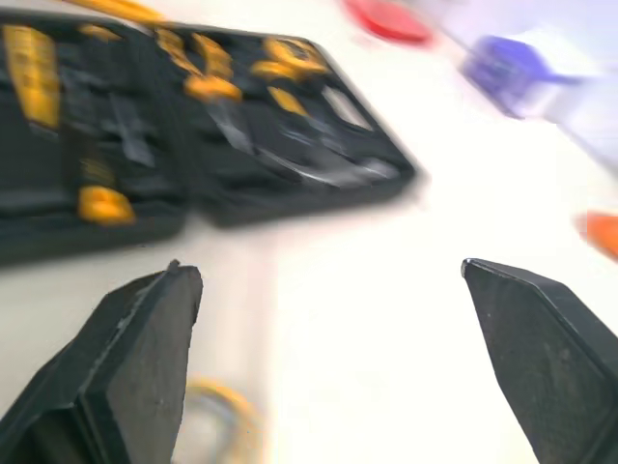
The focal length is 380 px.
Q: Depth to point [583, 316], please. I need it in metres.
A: 0.064 m.
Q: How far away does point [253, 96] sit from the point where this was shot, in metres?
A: 0.329 m.
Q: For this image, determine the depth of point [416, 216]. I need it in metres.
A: 0.330 m.
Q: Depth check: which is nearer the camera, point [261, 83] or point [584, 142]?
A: Point [261, 83].
